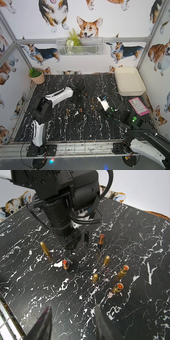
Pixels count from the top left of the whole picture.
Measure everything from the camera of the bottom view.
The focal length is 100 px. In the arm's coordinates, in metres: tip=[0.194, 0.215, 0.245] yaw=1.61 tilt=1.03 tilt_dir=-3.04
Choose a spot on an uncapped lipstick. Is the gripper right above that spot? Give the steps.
Uncapped lipstick: pixel (65, 263)
Going straight down, the gripper lands at: (82, 317)
Gap right in the image ≈ -0.050 m
Gap up in the image ≈ 0.142 m
Image right, in the arm's axes = (cos(yaw), sin(yaw)) = (cos(1.61), sin(1.61)) = (-0.039, 0.999)
Image up, in the arm's axes = (-sin(yaw), cos(yaw)) = (-0.999, -0.039)
Move = gap right × image right + gap up × image up = -0.050 × (-0.039, 0.999) + 0.142 × (-0.999, -0.039) = (-0.140, -0.055) m
Target = tip + move = (0.194, 0.215) + (-0.140, -0.055) = (0.054, 0.160) m
Length of the move = √((-0.140)² + (-0.055)²) = 0.150 m
Lined up (within 0.02 m)? 0.150 ≥ 0.02, so no
